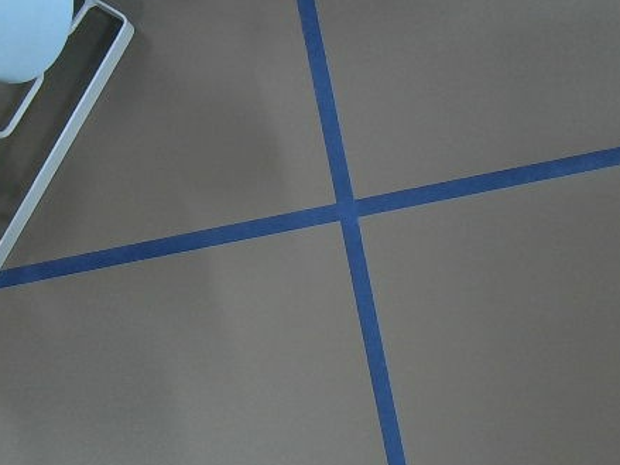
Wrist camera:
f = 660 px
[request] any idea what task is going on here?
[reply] No clear task is visible, as nothing is being held or moved in this frame.
[request] Could you estimate how far the spot at column 74, row 178 is from the camera? Answer in mm. Leave out the unit.
[reply] 379
[request] Less than 300 millimeters between the lens and the spot at column 293, row 239? Write 1 for yes and 0 for no.
[reply] 0
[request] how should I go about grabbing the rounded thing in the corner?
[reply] It's cut off by the image edge, so move the camera to see all of it first, then grip it gently without catching the frame next to it.
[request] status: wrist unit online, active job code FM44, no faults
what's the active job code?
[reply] The active job code is FM44.
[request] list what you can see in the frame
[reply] A grey surface with two crossing blue lines, plus a pale blue rounded object and a light-coloured frame-like piece at the top left.
[request] i need the depth for the point located at column 62, row 161
Answer in mm. Leave out the unit.
[reply] 380
[request] Depth reading at the spot at column 78, row 256? Answer in mm. Leave out the unit.
[reply] 375
